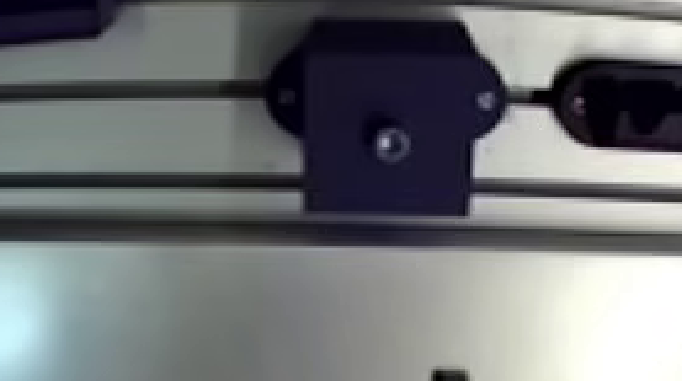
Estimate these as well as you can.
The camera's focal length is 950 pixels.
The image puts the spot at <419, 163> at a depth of 413 mm.
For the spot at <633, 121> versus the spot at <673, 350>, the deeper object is the spot at <673, 350>.
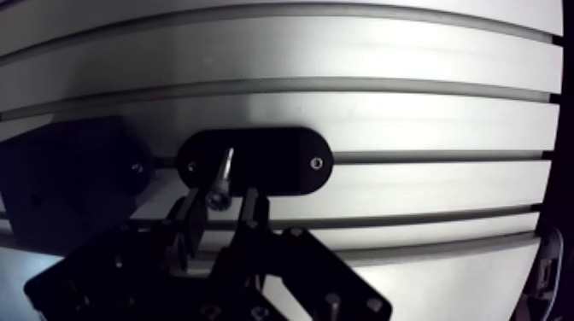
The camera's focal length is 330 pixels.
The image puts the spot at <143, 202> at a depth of 234 mm.
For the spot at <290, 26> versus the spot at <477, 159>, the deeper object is the spot at <477, 159>.
